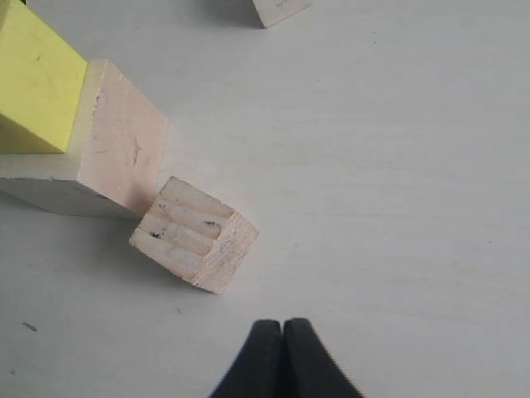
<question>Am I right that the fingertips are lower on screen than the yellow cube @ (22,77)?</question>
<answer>yes</answer>
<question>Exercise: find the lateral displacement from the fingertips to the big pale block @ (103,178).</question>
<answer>left by 10.5 cm</answer>
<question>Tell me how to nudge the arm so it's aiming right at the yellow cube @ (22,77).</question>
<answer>left by 12.9 cm and up by 5.4 cm</answer>
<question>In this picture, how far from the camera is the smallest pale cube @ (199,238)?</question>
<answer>~28.3 cm</answer>
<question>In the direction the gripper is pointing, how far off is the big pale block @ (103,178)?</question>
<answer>~19.3 cm</answer>
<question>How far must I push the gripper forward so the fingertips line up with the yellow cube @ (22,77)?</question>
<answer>~16.3 cm</answer>
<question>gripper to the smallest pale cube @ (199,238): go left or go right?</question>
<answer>left</answer>
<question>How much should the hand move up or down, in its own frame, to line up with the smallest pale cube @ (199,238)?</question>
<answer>down by 3.5 cm</answer>
